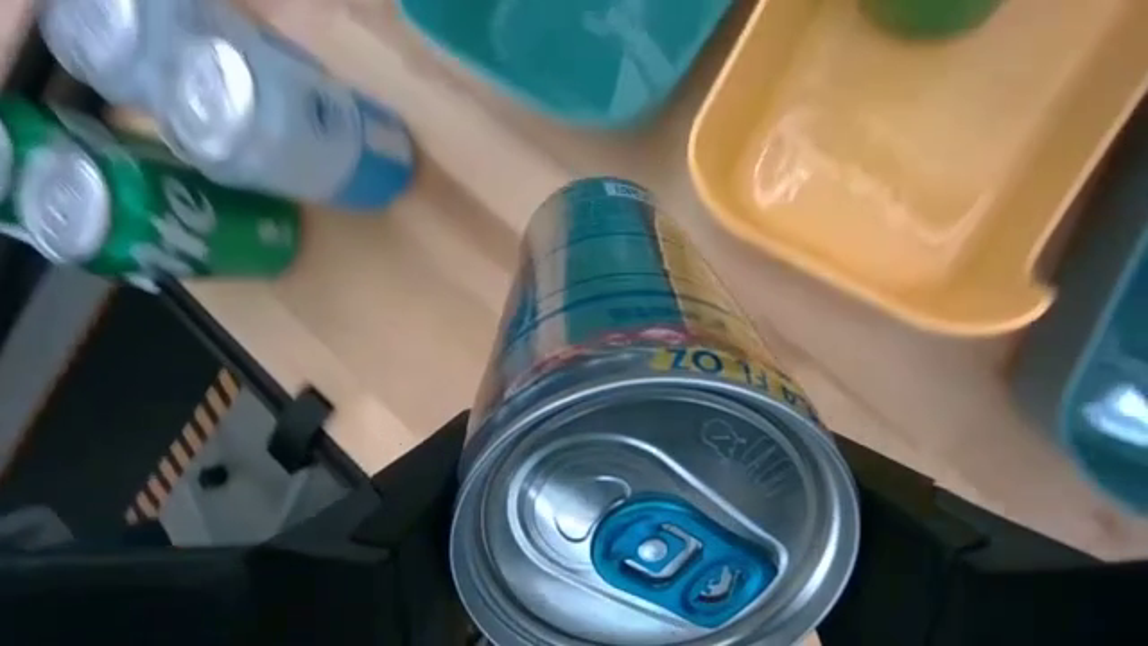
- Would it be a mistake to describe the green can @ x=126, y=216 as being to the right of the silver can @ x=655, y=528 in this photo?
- yes
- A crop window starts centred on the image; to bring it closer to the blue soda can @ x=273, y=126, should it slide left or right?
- left
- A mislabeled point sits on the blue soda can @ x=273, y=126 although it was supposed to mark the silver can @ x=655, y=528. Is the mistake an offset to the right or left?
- left
